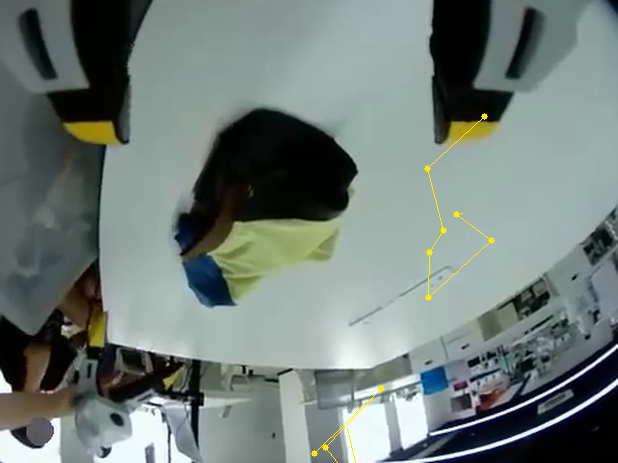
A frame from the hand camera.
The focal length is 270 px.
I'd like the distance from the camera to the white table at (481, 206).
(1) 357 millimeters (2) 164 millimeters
(1)
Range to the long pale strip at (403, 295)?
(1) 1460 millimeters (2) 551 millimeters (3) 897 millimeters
(2)
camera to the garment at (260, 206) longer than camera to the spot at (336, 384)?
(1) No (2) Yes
(1)
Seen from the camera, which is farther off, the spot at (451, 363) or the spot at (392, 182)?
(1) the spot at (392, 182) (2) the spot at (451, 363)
(2)
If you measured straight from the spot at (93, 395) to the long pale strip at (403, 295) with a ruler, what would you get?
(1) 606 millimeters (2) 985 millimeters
(1)
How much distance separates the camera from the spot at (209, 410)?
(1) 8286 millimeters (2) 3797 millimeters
(2)
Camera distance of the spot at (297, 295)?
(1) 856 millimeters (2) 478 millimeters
(2)
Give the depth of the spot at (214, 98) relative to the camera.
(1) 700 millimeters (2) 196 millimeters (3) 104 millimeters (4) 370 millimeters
(2)
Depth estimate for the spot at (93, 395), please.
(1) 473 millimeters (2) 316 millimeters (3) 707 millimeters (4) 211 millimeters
(4)
